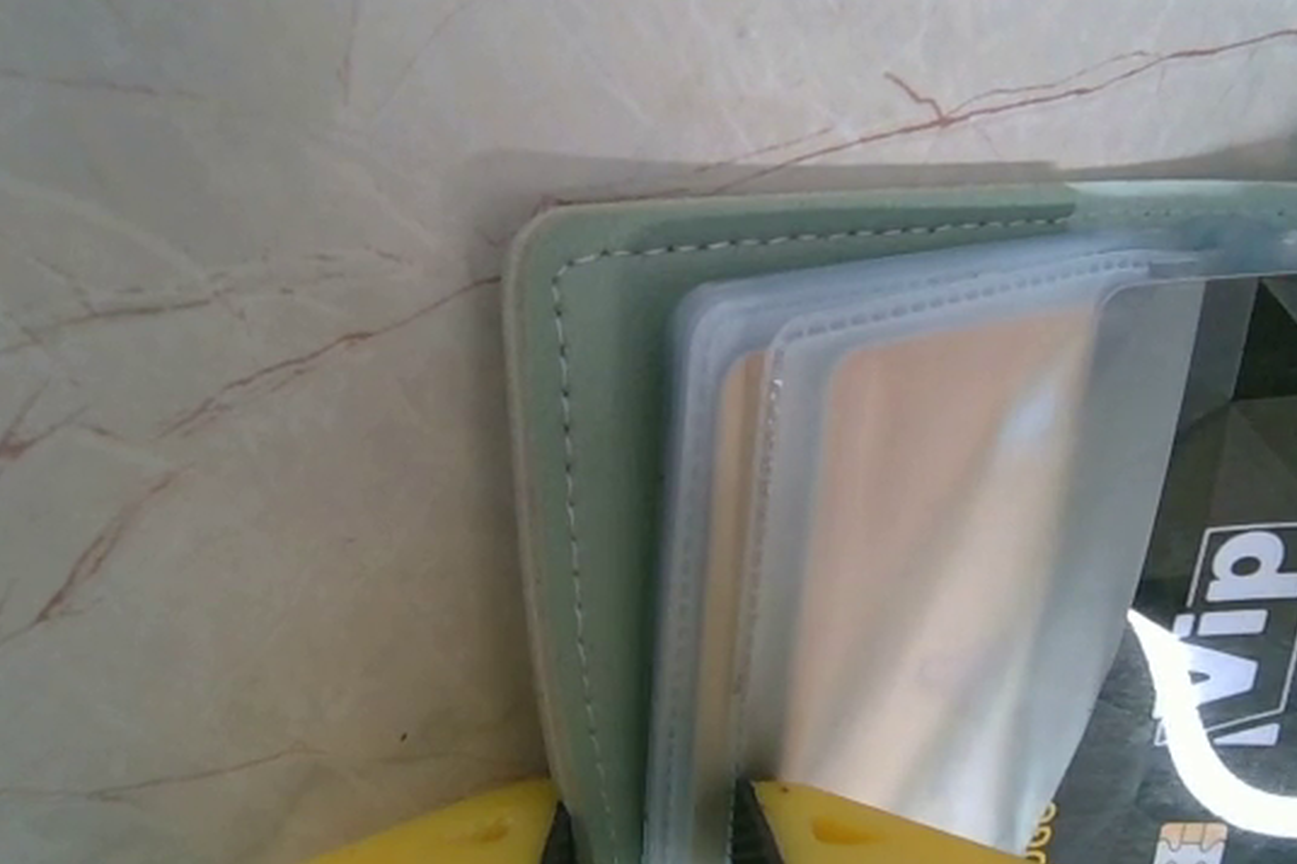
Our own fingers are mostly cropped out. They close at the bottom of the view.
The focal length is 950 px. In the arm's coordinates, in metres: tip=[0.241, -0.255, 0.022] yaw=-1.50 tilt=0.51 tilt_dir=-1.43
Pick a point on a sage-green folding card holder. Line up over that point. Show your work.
Sage-green folding card holder: at (601, 274)
Where the gripper would land: (662, 829)
Gap right in the picture ≈ -0.003 m
Gap up in the picture ≈ 0.054 m
Picture right, in the arm's axes = (cos(yaw), sin(yaw)) = (cos(-1.50), sin(-1.50)) = (0.071, -0.997)
Picture up, in the arm's axes = (-sin(yaw), cos(yaw)) = (0.997, 0.071)
Move = gap right * picture right + gap up * picture up = -0.003 * (0.071, -0.997) + 0.054 * (0.997, 0.071) = (0.054, 0.007) m
Goal = tip + move = (0.241, -0.255) + (0.054, 0.007) = (0.295, -0.248) m
Length of the move = sqrt(0.054^2 + 0.007^2) = 0.054 m
Lined up already (within 0.02 m)? 0.054 >= 0.02, so no
